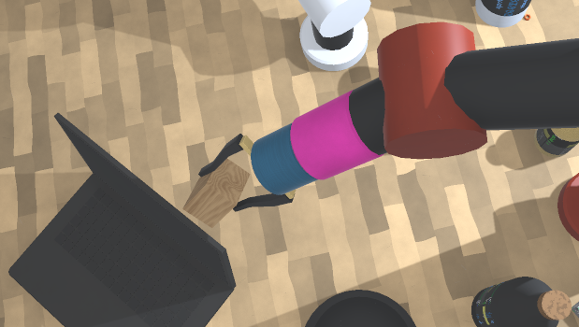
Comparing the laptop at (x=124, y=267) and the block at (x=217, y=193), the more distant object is the laptop.
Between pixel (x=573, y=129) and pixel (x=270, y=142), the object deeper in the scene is pixel (x=573, y=129).
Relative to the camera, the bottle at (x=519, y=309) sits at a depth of 26.8 inches.
